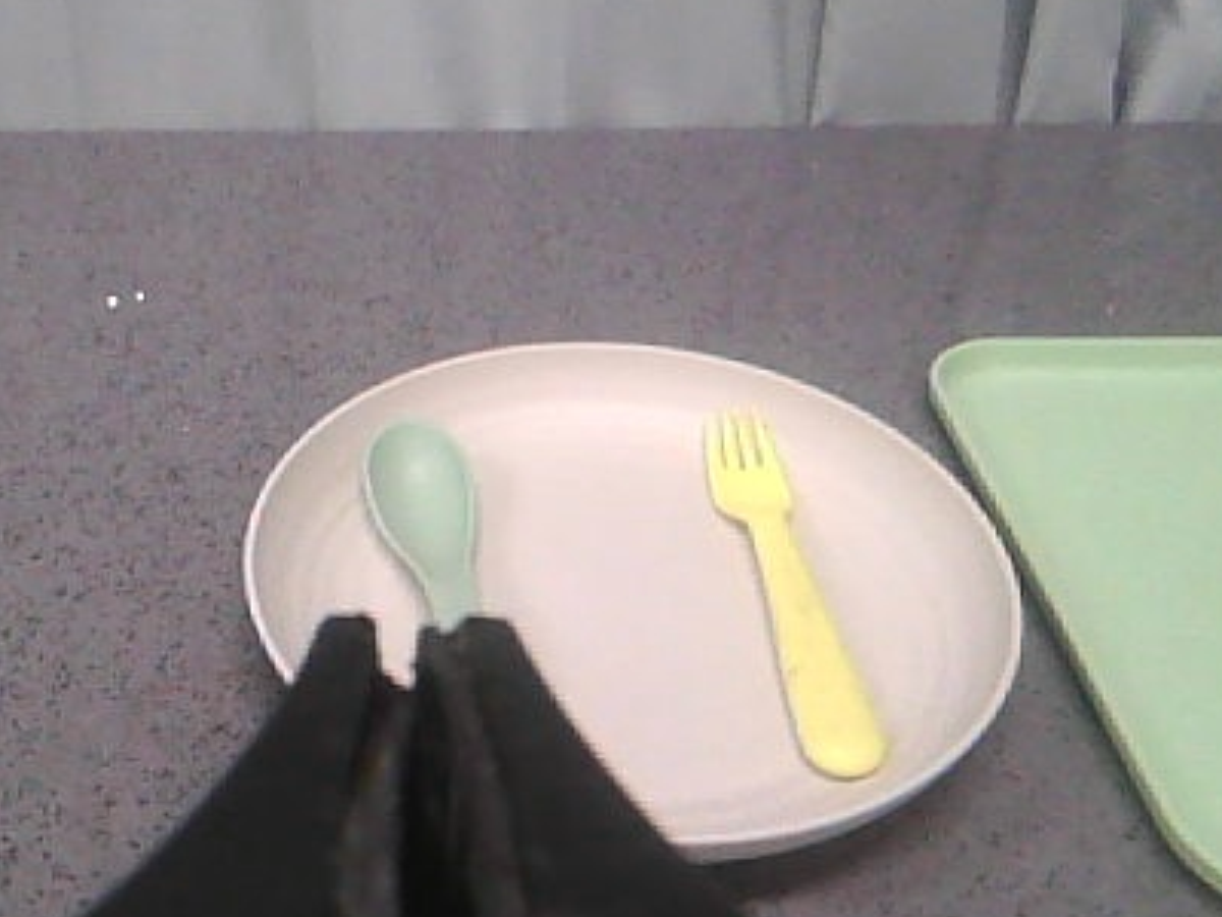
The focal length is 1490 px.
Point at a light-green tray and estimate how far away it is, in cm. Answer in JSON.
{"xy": [1199, 496], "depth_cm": 50.8}
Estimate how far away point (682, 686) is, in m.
0.43
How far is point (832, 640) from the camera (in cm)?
43.2
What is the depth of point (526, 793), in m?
0.09
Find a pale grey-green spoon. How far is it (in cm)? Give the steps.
Position in the image: (417, 478)
Endpoints: (388, 543), (476, 499)
Size in pixels = √((476 - 388)² + (543 - 499)²) = 98 px
True size ≈ 3.2 cm
Depth = focal length × true size / size in pixels = 1490 × 3.2 / 98 = 48.7 cm
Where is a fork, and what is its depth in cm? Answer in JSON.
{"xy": [838, 725], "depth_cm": 40.6}
